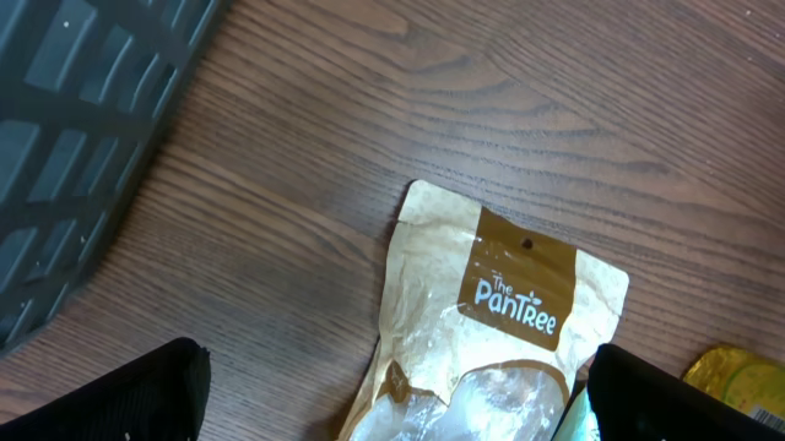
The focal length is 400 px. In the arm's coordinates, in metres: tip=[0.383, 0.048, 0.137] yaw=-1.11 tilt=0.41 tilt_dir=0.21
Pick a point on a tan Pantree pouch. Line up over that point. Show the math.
Tan Pantree pouch: pixel (503, 301)
Going straight down, the gripper lands at: (365, 263)
Offset right in the picture ≈ 0.073 m
Offset up in the picture ≈ -0.015 m
Picture right, in the arm's axes = (cos(yaw), sin(yaw)) = (cos(-1.11), sin(-1.11)) = (0.445, -0.896)
Picture up, in the arm's axes = (-sin(yaw), cos(yaw)) = (0.896, 0.445)
Move = offset right × picture right + offset up × picture up = 0.073 × (0.445, -0.896) + (-0.015) × (0.896, 0.445) = (0.019, -0.072) m
New position = tip + move = (0.383, 0.048) + (0.019, -0.072) = (0.402, -0.024) m
Distance to move = √(0.019² + (-0.072)²) = 0.074 m
Lined up already (within 0.02 m)? 0.074 ≥ 0.02, so no
